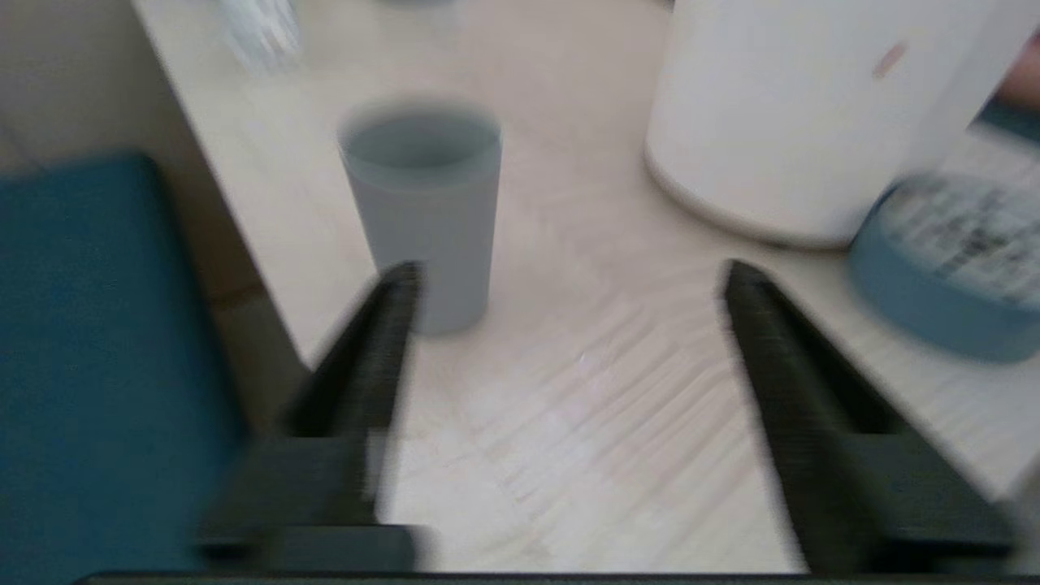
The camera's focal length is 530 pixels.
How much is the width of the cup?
7 cm.
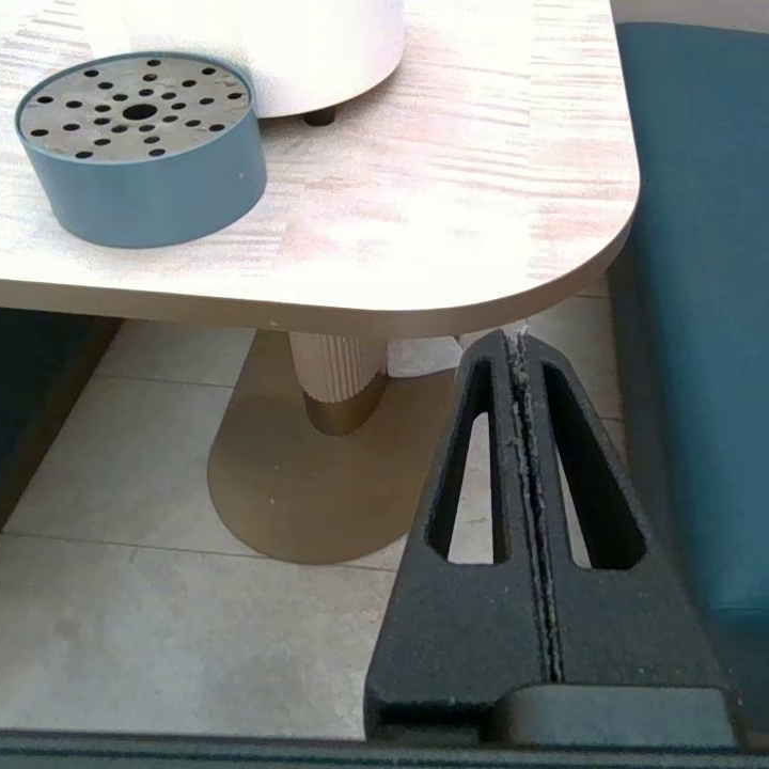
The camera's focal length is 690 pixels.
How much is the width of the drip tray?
11 cm.
